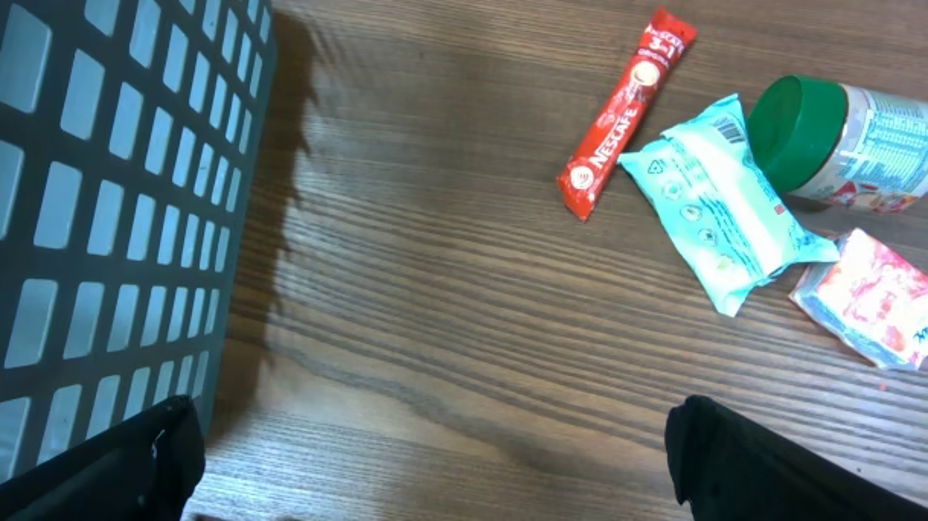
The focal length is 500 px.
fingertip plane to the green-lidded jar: 20 centimeters
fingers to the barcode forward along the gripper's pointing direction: 23 centimeters
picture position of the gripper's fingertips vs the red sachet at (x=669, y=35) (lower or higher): lower
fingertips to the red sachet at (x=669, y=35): 34 centimeters
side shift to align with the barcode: right by 17 centimeters
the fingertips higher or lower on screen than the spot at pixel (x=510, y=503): higher
